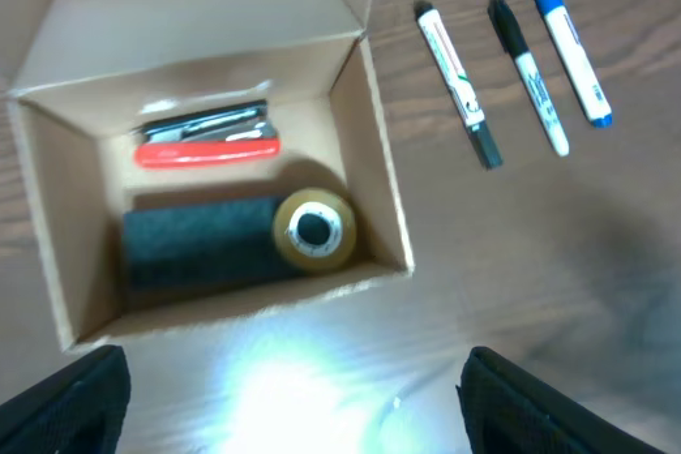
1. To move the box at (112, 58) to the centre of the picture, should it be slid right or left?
right
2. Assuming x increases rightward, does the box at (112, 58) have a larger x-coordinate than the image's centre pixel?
no
